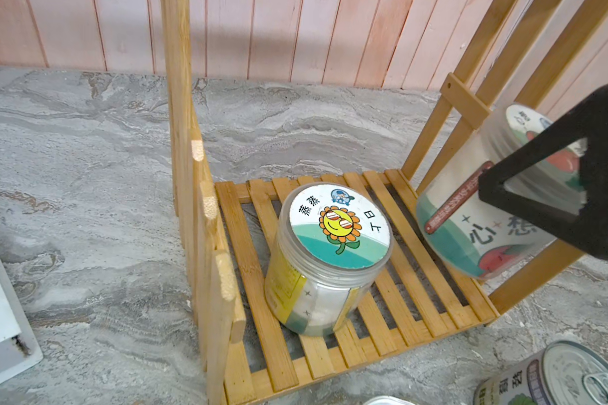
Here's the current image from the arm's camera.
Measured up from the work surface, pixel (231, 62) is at 0.0cm.
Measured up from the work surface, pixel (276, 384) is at 2.3cm.
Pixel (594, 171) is 21.3cm above the work surface.
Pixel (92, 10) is 5.3cm above the work surface.
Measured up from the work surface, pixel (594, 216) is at 20.1cm.
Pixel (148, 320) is 0.0cm above the work surface.
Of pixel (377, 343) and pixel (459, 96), pixel (377, 343) is lower.
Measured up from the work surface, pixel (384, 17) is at 9.3cm.
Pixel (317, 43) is 4.2cm above the work surface.
